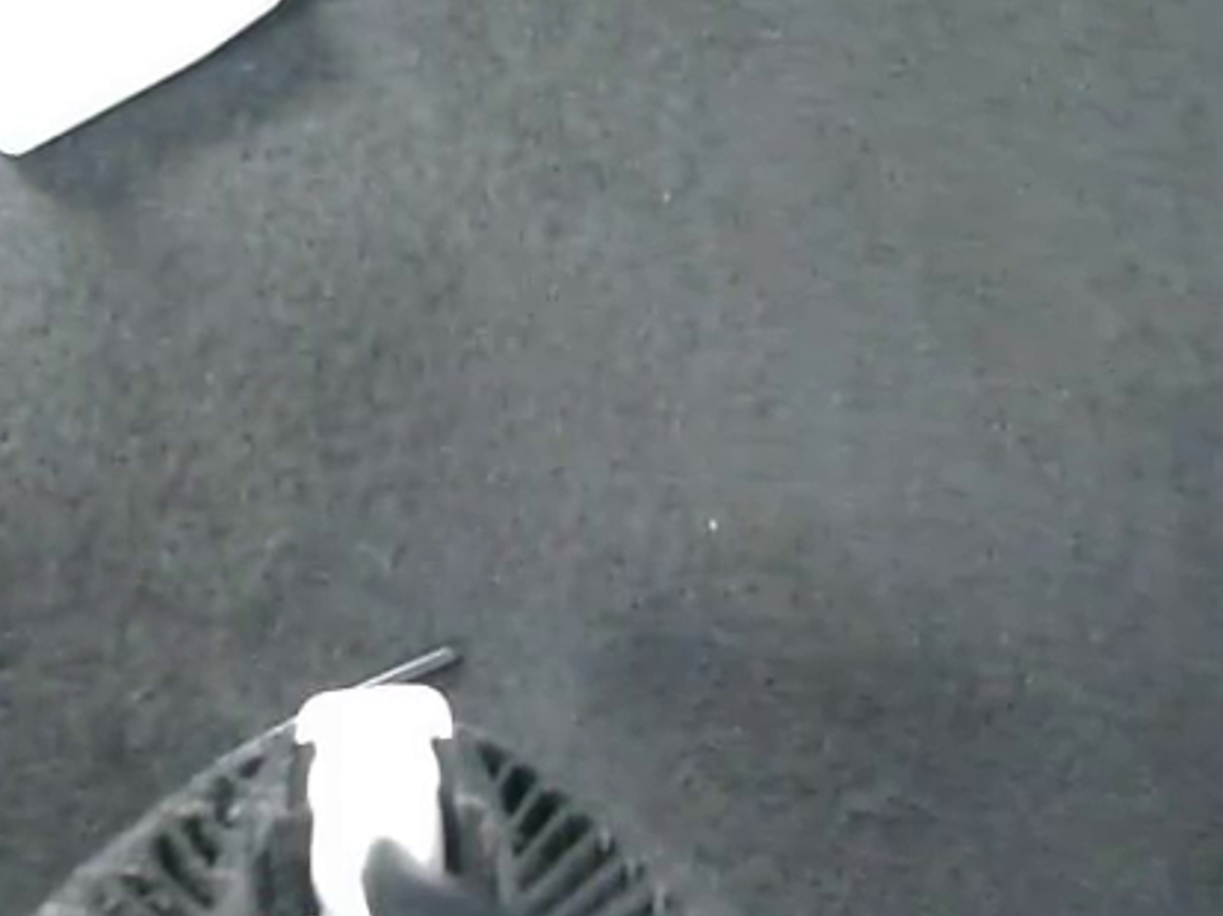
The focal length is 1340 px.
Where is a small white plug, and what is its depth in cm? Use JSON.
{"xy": [373, 802], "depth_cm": 12.1}
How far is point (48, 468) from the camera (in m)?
0.190
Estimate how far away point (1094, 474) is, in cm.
18.1
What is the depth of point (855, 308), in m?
0.187
